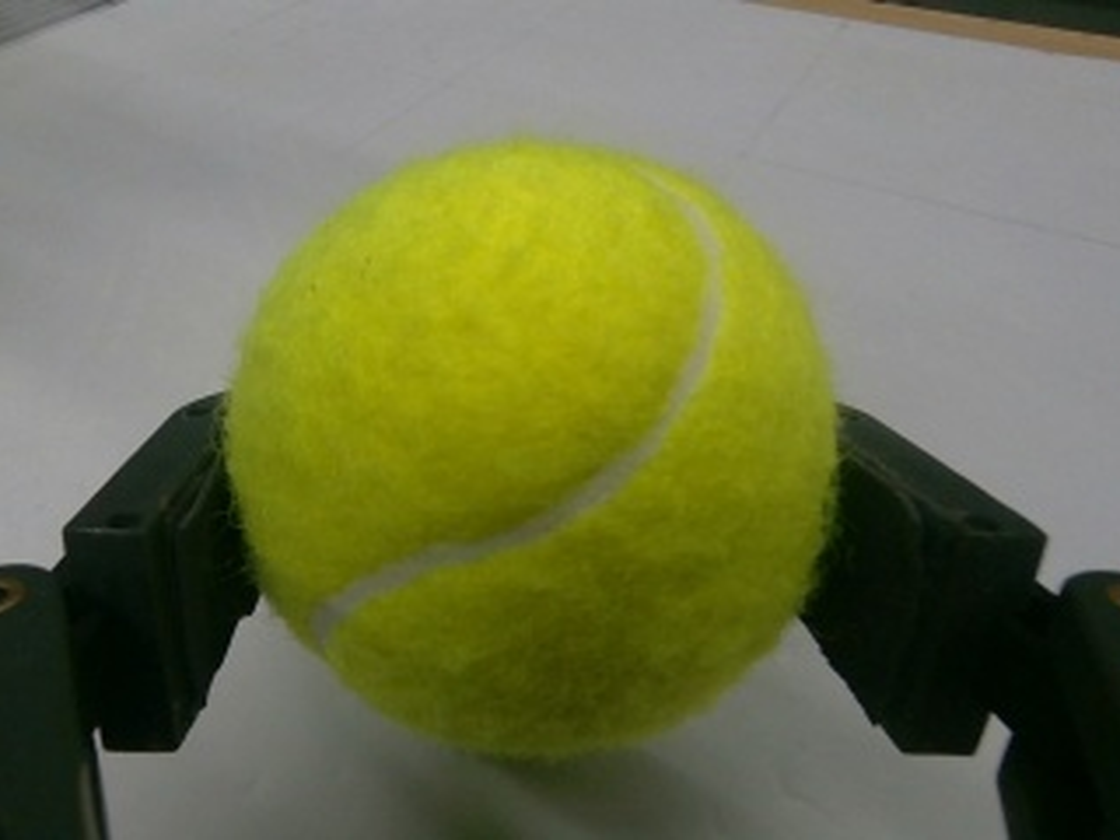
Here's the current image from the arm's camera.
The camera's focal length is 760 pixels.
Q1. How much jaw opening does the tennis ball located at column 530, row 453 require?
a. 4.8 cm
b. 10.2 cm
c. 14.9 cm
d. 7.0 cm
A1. a

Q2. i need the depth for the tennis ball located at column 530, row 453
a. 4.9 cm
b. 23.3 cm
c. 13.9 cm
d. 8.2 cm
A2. a

